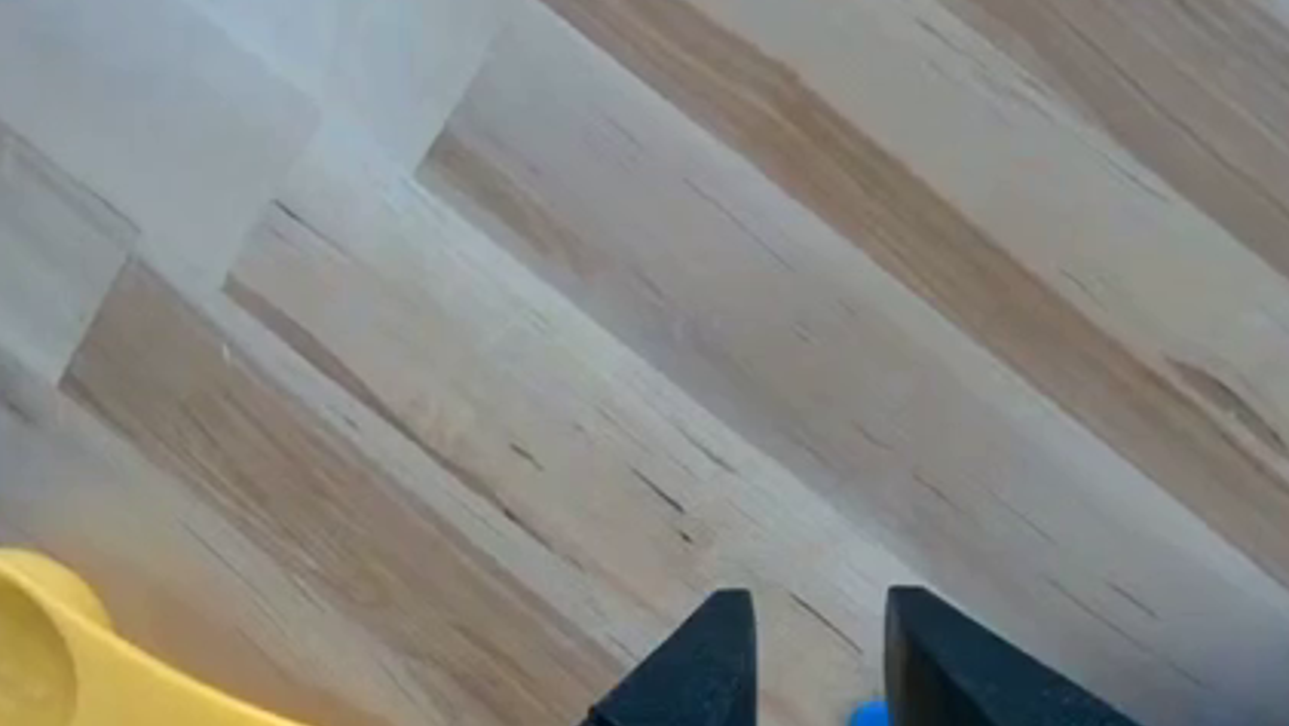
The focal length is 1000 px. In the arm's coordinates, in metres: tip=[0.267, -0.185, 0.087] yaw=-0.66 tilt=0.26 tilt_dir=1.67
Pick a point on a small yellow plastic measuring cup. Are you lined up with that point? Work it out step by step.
Small yellow plastic measuring cup: at (26, 699)
Where the gripper would land: (874, 470)
Error right in the image ≈ -0.194 m
Error up in the image ≈ -0.058 m
Image right, in the arm's axes = (cos(yaw), sin(yaw)) = (cos(-0.66), sin(-0.66)) = (0.790, -0.613)
Image up, in the arm's axes = (-sin(yaw), cos(yaw)) = (0.613, 0.790)
Move = error right * image right + error up * image up = -0.194 * (0.790, -0.613) + (-0.058) * (0.613, 0.790) = (-0.189, 0.073) m
Goal = tip + move = (0.267, -0.185) + (-0.189, 0.073) = (0.078, -0.112) m
Distance to move = sqrt((-0.189)^2 + 0.073^2) = 0.203 m
Lined up (within 0.02 m)? 0.203 >= 0.02, so no
